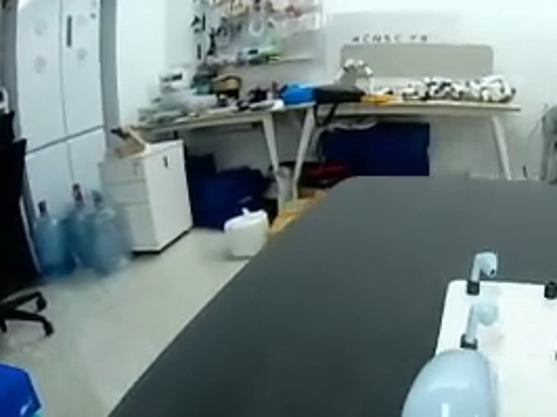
Query: Point x=199, y=384 is how far from the camera? Use meters. A rough figure will do.
Result: Somewhere near 0.3 m.
Query: Which one is more in the foreground, point x=465, y=17 or point x=93, y=382?
Result: Point x=93, y=382 is closer to the camera.
Query: Looking at this photo, what's the depth of point x=394, y=357? Use meters. A rough figure will do.
Result: Its depth is about 0.3 m.
